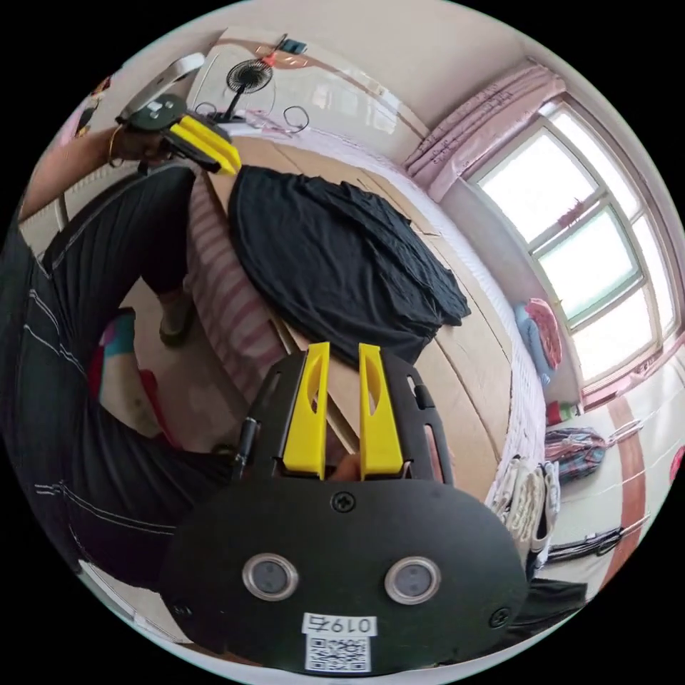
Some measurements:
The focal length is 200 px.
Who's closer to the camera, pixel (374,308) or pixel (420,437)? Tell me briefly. That's pixel (420,437).
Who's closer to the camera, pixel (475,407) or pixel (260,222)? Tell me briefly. That's pixel (260,222).
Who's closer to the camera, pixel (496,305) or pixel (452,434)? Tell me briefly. That's pixel (452,434).
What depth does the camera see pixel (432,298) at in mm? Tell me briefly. I'd estimate 520mm.
